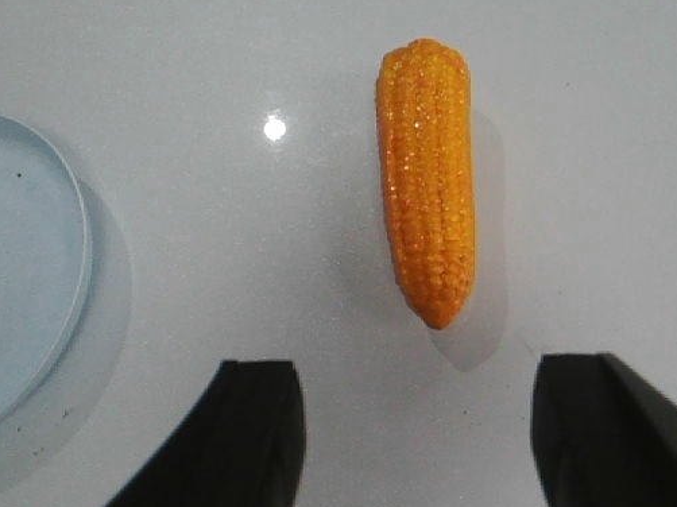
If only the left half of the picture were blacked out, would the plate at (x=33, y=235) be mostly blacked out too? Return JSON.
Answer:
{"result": "yes"}
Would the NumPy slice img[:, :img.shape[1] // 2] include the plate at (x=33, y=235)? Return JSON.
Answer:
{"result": "yes"}
